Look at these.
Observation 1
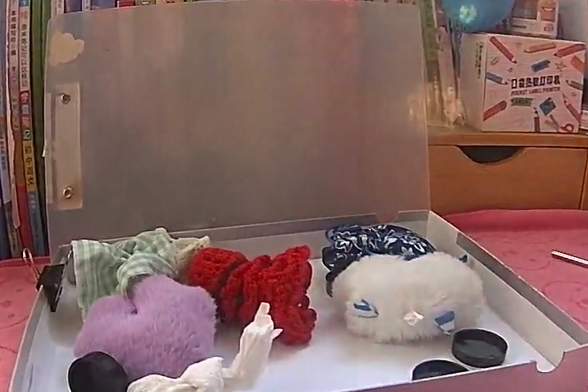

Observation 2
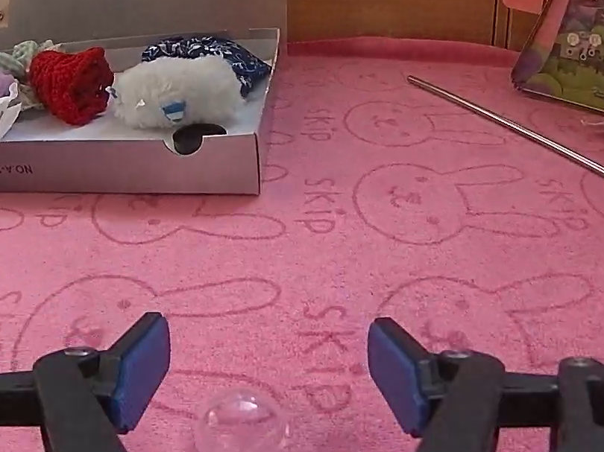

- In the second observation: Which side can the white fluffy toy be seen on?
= left
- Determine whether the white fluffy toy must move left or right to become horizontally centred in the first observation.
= left
